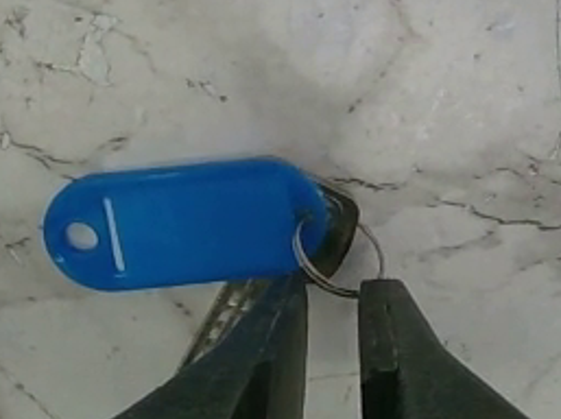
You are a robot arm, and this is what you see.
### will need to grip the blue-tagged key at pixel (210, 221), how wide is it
approx. 2.1 centimetres

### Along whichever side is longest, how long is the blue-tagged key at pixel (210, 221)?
approx. 4.9 centimetres

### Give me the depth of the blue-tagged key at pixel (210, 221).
approx. 14.7 centimetres

